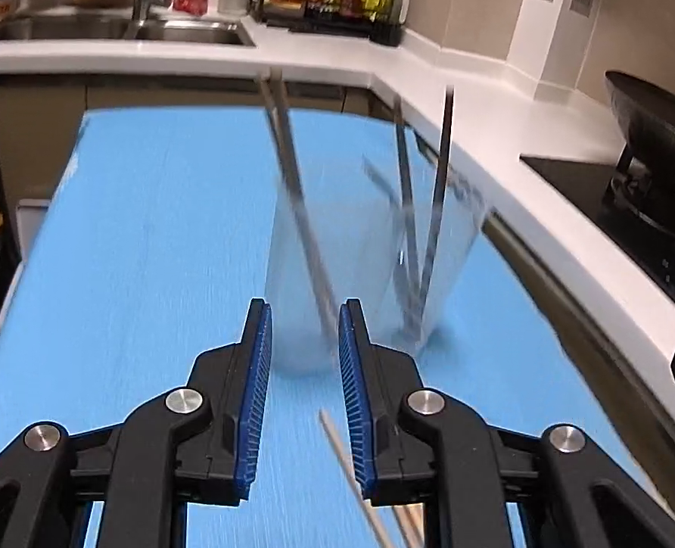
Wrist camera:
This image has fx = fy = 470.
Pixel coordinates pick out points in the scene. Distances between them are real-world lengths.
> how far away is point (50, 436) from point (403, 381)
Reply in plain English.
I get 0.068 m.
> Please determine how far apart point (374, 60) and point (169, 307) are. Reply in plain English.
approx 0.851 m
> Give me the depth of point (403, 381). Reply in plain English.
Estimated at 0.092 m.
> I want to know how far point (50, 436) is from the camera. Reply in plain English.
Roughly 0.067 m.
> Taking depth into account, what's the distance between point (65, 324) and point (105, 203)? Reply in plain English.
I get 0.180 m.
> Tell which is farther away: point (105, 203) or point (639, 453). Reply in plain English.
I think point (105, 203).
